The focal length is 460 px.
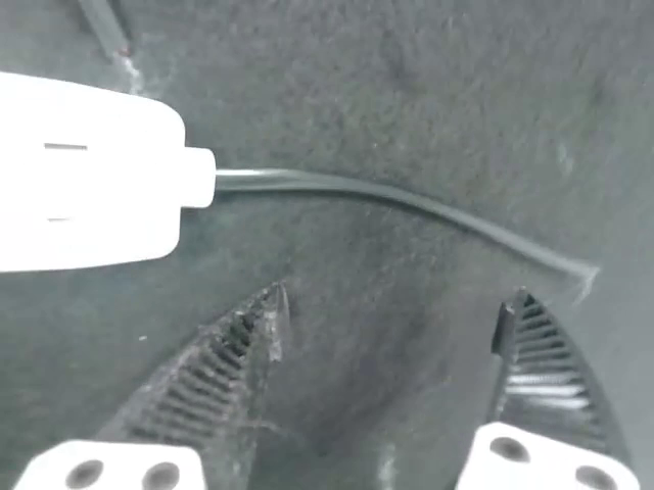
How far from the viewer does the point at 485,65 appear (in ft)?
0.42

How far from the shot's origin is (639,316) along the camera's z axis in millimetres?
200

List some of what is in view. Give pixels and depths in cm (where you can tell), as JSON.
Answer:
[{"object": "white outlet socket", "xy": [82, 175], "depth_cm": 9.3}, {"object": "black cord", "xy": [389, 192]}]

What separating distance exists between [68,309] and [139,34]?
62mm

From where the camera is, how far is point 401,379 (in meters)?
0.16

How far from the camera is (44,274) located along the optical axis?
101 millimetres

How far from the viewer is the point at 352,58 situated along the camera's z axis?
11.4 cm

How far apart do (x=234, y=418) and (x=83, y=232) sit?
0.05m

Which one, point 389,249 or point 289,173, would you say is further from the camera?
point 389,249

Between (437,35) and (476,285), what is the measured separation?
80 mm

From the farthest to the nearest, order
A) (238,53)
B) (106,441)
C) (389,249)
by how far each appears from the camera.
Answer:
1. (389,249)
2. (238,53)
3. (106,441)

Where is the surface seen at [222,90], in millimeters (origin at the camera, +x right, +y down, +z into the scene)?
(-22, -33, 104)

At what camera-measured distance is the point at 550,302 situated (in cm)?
17.4

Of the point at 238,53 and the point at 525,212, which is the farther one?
the point at 525,212

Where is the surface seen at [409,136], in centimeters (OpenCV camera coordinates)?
(2.4, -2.8, 12.7)

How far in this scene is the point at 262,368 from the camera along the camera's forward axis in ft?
0.36

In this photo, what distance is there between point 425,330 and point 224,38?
106 mm

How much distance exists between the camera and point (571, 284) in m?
0.17
